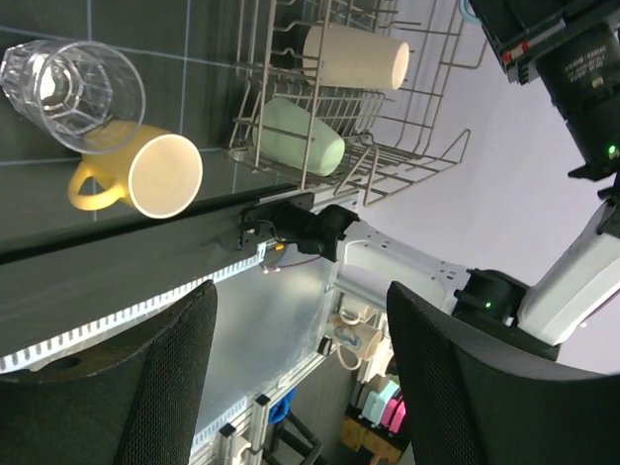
Question: depth from camera for the spot at (345,320)
[millimeters] No need to be exact. Answer in a sentence.
Answer: As far as I can tell, the spot at (345,320) is 1077 mm from the camera.

Question: Guess how far the spot at (247,200) is from the lens. [millimeters] No need to be exact. Answer in a sentence.
Answer: The camera sees the spot at (247,200) at a depth of 633 mm.

Question: Estimate the true distance between the spot at (559,143) and the spot at (48,306). [millimeters] No need to be exact. Answer in a sentence.
Answer: In the real scene, the spot at (559,143) and the spot at (48,306) are separated by 809 mm, point to point.

